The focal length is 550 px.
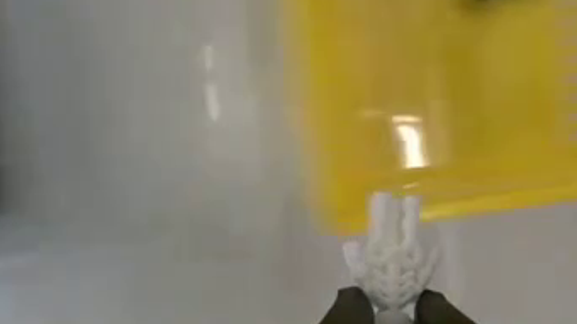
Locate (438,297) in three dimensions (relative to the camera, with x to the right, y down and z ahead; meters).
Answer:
(0.028, 0.025, 0.098)

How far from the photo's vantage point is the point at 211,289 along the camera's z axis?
210 millimetres

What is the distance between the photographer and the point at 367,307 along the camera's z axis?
0.310 ft

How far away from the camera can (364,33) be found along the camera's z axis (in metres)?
0.211

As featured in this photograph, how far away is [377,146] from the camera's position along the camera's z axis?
20.7 cm

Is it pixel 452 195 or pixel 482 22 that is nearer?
pixel 452 195

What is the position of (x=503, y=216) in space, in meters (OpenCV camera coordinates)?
(0.084, 0.021, 0.208)

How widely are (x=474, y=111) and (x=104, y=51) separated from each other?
14.1 centimetres

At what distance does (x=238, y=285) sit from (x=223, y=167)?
0.046 meters

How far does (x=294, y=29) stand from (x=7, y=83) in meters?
0.108

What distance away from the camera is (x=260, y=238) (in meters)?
0.211

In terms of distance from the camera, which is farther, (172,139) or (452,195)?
(172,139)

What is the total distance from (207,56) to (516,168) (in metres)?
0.125

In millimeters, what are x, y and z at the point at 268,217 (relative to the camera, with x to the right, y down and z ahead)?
(-7, 22, 211)

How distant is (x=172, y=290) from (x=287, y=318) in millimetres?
45

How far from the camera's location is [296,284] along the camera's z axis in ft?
0.686

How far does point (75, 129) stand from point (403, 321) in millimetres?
163

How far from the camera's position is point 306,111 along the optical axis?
0.213 meters

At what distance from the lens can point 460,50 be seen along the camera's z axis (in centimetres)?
21.0

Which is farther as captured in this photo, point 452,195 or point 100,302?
point 100,302

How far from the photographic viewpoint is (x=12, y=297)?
21.2cm
